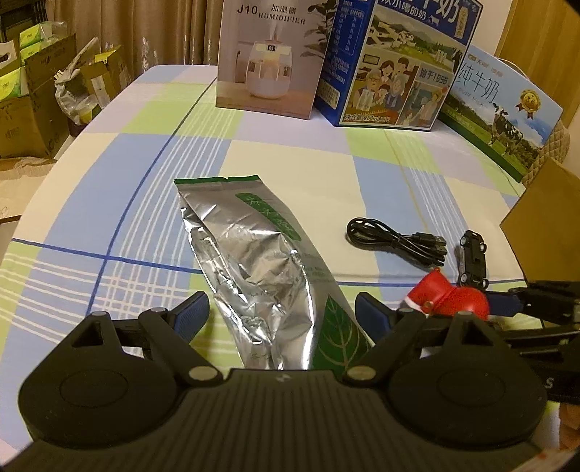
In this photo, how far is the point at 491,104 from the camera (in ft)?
1.240

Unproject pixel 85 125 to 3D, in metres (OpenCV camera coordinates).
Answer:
(-0.647, -0.341, 0.660)

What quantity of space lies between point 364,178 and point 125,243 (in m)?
0.246

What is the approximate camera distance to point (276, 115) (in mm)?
346

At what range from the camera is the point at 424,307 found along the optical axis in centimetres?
17.3

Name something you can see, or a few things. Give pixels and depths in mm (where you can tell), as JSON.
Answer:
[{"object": "humidifier box", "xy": [270, 58], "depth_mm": 285}, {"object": "brown cardboard box", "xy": [544, 225]}, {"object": "red toy", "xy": [450, 300], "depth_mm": 159}, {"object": "silver foil pouch", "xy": [261, 269]}]

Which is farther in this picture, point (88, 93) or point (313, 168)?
point (88, 93)

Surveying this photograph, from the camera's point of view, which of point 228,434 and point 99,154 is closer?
point 228,434

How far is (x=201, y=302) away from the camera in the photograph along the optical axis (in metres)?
0.130

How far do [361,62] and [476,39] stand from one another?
53.5 centimetres

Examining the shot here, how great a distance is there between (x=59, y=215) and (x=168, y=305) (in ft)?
0.487

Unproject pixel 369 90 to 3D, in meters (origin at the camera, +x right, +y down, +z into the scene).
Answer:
(0.118, -0.190, 0.321)

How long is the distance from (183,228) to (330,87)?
0.914ft

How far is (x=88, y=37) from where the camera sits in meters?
0.853

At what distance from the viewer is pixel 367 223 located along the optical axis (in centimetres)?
22.0

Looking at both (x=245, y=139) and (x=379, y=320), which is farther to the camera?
(x=245, y=139)

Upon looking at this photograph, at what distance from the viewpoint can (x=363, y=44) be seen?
0.261 metres

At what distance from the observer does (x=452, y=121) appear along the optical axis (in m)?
0.467
